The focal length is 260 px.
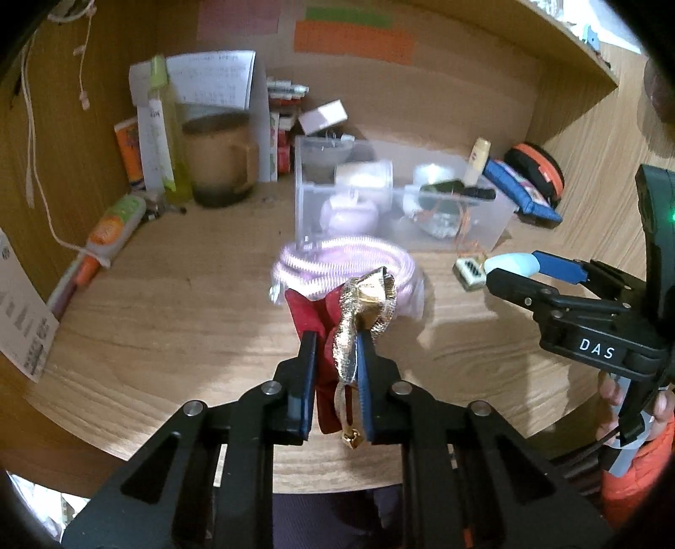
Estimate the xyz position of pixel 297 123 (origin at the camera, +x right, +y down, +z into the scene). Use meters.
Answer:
(-0.062, -0.230, 0.351)

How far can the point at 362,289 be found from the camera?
0.127 metres

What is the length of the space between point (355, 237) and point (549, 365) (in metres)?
0.234

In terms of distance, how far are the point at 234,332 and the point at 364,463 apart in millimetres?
132

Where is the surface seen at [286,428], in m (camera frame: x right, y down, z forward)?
(-0.014, 0.043, 0.062)

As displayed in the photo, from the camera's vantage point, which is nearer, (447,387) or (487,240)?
(447,387)

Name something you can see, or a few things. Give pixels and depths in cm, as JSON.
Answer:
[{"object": "brown mug", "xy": [220, 158], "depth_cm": 25.9}, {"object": "bag", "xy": [337, 262], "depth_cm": 21.5}]

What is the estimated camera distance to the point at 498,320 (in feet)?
0.712

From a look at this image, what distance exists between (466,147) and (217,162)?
0.481 metres

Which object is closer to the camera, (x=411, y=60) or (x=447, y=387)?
(x=447, y=387)

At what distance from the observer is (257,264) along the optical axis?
0.795ft

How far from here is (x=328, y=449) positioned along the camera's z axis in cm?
13.1

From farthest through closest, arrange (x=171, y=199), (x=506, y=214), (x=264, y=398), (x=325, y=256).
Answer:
1. (x=171, y=199)
2. (x=506, y=214)
3. (x=325, y=256)
4. (x=264, y=398)

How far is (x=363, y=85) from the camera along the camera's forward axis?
36.9cm

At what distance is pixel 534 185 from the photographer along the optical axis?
367mm

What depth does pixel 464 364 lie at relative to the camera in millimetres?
182

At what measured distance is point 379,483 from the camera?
0.116 m

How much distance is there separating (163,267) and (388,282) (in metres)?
0.225
